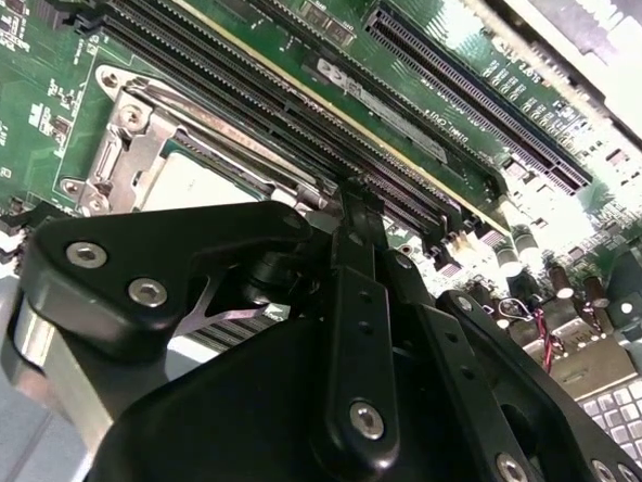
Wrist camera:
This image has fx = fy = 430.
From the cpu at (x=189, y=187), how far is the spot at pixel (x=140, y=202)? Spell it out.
two centimetres
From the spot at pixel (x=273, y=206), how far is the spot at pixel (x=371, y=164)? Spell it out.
five centimetres
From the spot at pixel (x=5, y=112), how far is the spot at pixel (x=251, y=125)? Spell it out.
nine centimetres
